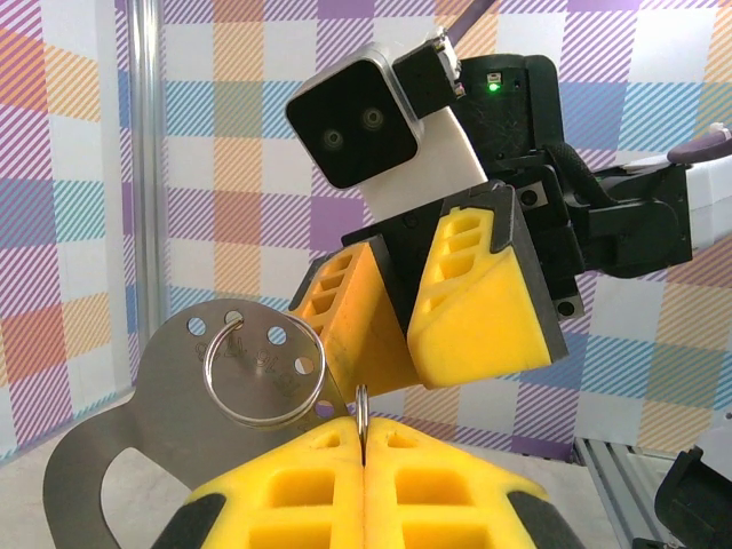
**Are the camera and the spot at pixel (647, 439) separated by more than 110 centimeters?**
no

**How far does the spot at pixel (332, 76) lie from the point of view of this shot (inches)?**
6.3 inches

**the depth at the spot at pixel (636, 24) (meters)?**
0.580 meters

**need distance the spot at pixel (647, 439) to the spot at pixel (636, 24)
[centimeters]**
58.2 centimeters

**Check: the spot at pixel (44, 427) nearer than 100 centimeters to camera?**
yes

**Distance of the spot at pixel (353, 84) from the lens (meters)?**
0.160 meters

